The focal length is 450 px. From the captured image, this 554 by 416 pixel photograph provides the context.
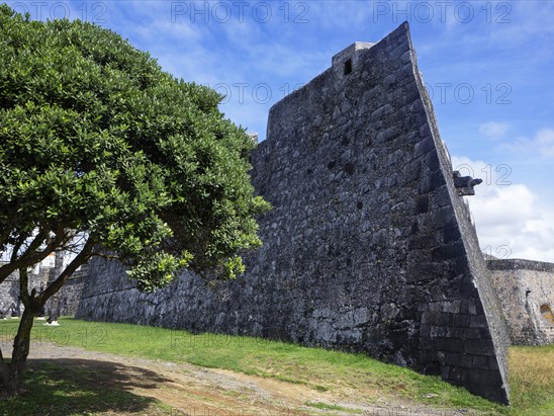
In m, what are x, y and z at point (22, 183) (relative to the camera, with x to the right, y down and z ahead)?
(-2.99, -0.29, 5.20)

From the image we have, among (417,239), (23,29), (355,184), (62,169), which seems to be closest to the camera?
(62,169)

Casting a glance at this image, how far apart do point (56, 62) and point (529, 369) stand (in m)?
10.7

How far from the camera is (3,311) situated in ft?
117

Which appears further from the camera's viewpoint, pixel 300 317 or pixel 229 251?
pixel 300 317

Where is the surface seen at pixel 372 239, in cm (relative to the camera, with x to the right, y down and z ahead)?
(242, 79, 1138)

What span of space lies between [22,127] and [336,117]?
10024mm

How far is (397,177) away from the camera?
436 inches

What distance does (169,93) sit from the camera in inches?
280

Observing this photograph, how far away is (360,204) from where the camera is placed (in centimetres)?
1204

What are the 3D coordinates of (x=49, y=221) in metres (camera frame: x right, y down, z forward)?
(-2.97, 0.17, 5.77)

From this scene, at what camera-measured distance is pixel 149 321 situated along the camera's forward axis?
816 inches

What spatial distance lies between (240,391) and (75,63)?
6.27 metres

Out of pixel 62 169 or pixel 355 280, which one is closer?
pixel 62 169

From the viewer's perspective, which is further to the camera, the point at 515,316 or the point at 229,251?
the point at 515,316

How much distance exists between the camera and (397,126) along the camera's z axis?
11472mm

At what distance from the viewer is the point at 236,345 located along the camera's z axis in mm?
13077

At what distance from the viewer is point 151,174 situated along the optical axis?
20.5 feet

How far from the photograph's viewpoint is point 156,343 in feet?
46.6

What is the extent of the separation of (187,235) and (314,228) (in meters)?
6.88

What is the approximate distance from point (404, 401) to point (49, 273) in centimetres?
3746

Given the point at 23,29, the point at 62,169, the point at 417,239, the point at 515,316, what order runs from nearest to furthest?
the point at 62,169, the point at 23,29, the point at 417,239, the point at 515,316

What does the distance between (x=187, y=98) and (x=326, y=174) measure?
7.00 meters
